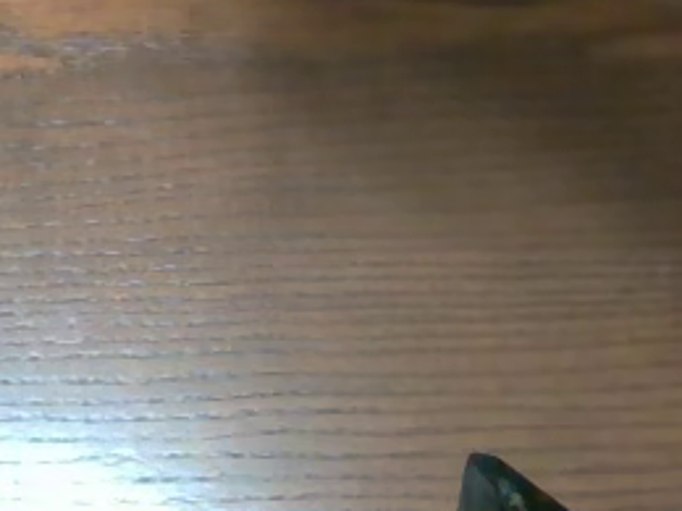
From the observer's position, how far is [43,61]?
0.213 meters

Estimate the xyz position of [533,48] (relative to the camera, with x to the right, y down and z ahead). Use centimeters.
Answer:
(4.9, -5.4, 23.2)

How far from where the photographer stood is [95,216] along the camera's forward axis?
21.7 cm

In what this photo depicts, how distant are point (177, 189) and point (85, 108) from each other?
3.2 centimetres

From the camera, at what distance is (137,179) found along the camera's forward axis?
8.58 inches

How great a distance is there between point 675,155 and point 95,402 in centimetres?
16.4

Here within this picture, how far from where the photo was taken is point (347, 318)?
22.8cm

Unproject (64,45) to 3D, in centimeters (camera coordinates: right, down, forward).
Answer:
(-7.2, -5.5, 21.3)

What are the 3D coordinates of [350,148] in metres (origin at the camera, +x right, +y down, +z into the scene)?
(0.002, -0.028, 0.226)

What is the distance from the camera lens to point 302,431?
22.7cm

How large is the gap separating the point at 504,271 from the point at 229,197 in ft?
0.243

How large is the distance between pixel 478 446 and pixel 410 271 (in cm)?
4.9

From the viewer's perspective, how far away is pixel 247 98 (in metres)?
0.221

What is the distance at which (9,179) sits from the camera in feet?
0.698

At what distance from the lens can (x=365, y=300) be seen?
0.748 feet

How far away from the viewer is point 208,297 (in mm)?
222

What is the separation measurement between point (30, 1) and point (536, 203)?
14.3 cm
